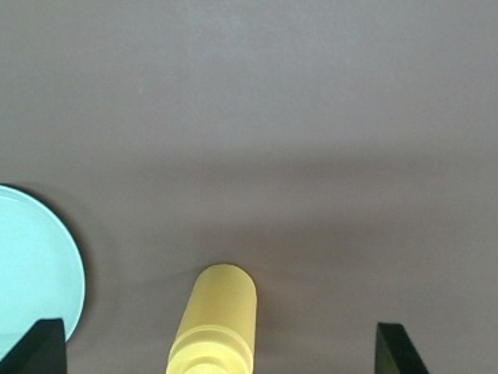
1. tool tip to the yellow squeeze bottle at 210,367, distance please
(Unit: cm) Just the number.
22.6
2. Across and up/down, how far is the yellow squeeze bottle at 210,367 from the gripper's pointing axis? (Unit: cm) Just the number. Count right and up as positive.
[-2.2, -12.0]
